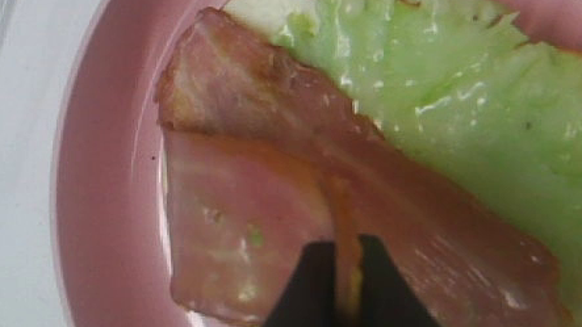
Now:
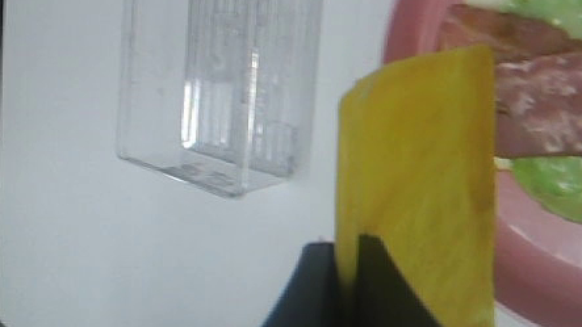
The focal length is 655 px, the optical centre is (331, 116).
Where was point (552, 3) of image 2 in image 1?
[345, 51]
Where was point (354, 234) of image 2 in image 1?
moved
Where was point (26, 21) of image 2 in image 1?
out of view
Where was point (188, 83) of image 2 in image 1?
out of view
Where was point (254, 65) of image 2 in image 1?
out of view
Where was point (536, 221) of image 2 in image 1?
out of view
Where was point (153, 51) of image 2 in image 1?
out of view
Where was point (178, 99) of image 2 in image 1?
out of view
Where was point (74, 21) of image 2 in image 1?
out of view
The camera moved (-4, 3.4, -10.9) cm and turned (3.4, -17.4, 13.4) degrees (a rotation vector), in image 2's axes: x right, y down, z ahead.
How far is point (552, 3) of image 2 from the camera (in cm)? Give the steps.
Match in image 1: (345, 51)
Lens distortion: small
Without the rotation = (345, 51) rotated by (-3.4, 17.4, -13.4) degrees = (537, 62)
Parallax in y = 62 - 3 = 59 px
Pixels from centre = 62 - 116 = -54 px
Depth = (focal length * move down - pixels from centre * move ahead) / parallax = (655 * 3.4 - (-54) * (-10.9)) / 59 = (2227 - 588.6) / 59 = 1638.4 / 59 = 27.8 cm
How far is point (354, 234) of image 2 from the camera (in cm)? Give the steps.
Match in image 1: it moved, so can't triangulate
Estimated depth ≈ 11.6 cm
